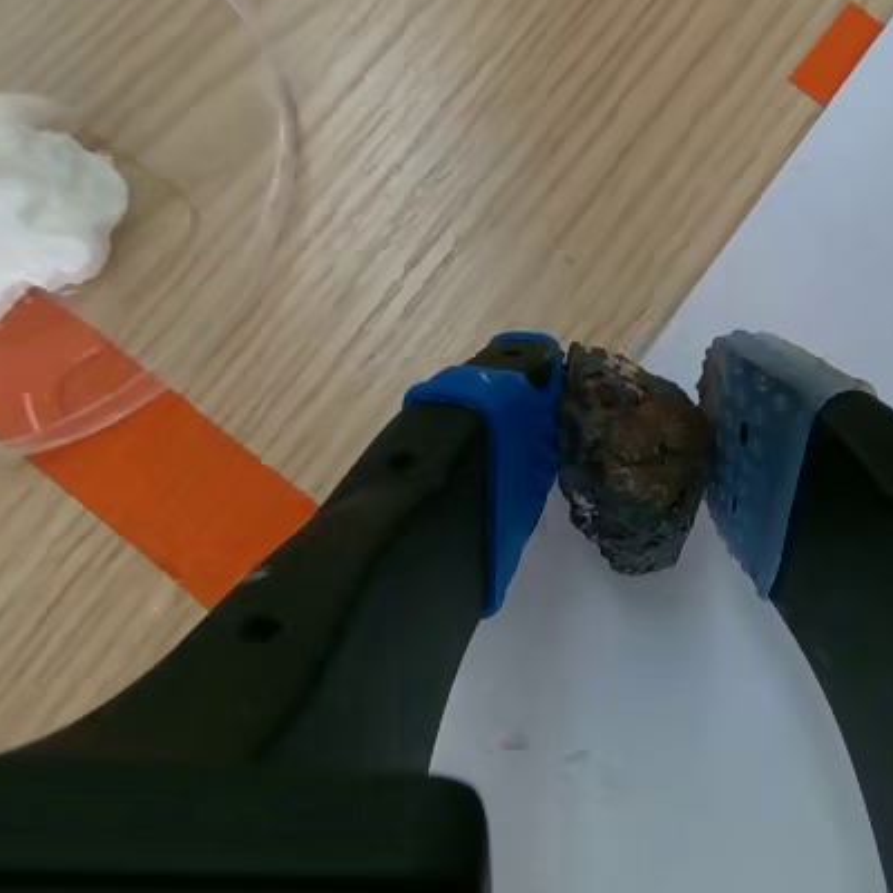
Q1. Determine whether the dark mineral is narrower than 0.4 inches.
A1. no

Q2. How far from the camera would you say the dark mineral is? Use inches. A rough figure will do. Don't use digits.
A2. five inches

